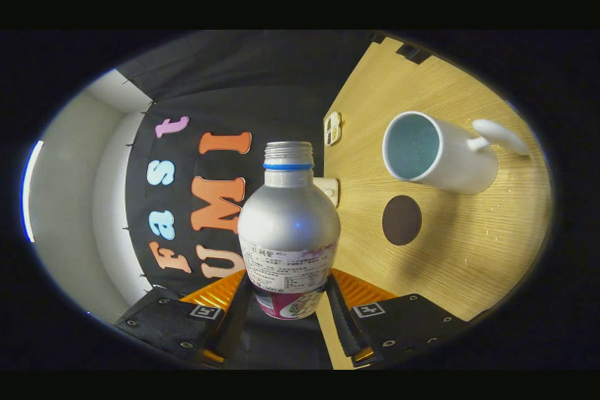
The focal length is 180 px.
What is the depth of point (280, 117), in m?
0.745
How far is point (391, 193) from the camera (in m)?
0.238
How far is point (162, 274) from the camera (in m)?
0.868
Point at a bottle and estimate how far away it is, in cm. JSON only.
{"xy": [289, 220], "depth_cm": 8.6}
